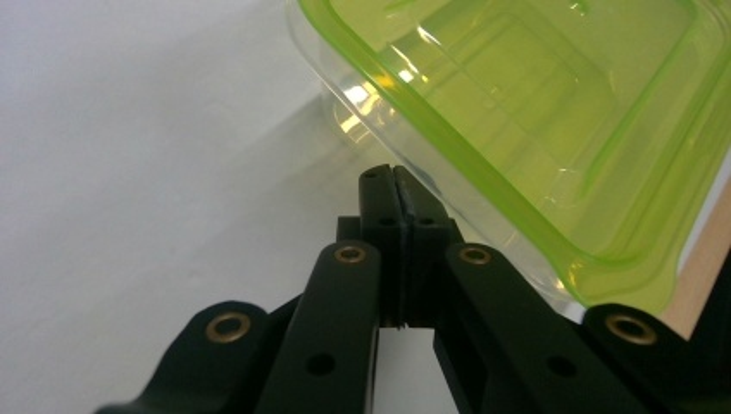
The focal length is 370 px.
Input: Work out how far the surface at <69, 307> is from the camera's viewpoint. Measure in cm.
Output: 9.1
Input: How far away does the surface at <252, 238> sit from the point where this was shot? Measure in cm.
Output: 10.9
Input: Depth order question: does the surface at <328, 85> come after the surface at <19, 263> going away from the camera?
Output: yes
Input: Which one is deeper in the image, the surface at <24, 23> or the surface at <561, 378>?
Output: surface at <24, 23>
